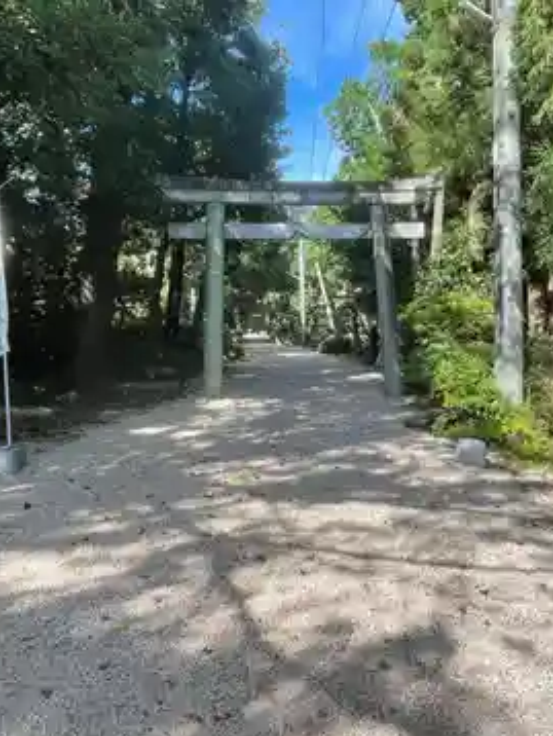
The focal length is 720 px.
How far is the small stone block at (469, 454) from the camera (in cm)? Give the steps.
Edges: (455, 452), (488, 452)
Real size ≈ 26.4 cm
Apparent size = 488 - 455 = 33 px
Distance from the camera = focal length × real size / apparent size = 720 × 26.4 / 33 = 576.0 cm
